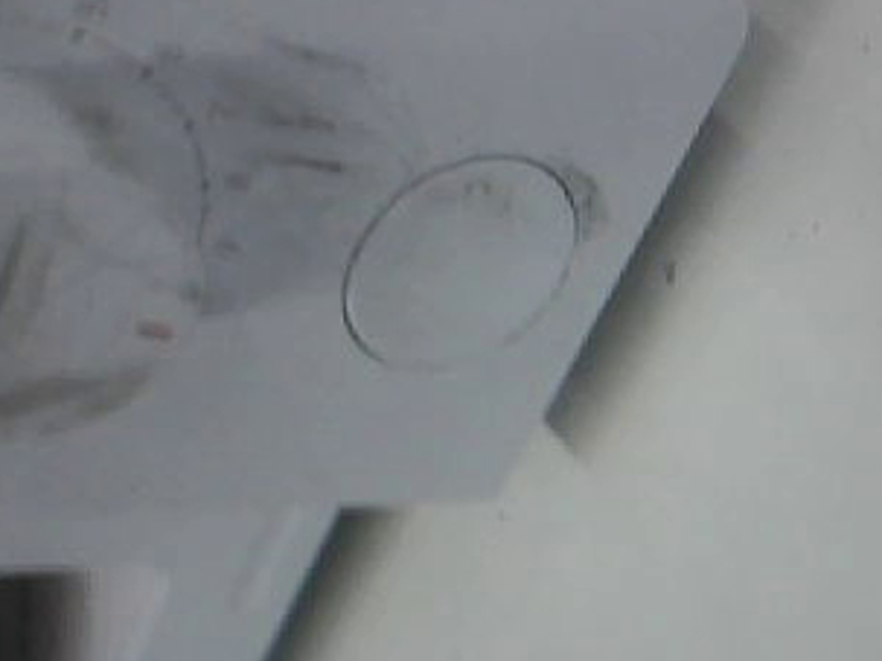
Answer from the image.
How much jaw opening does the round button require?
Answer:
3.5 centimeters.
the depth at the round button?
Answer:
19.9 centimeters.
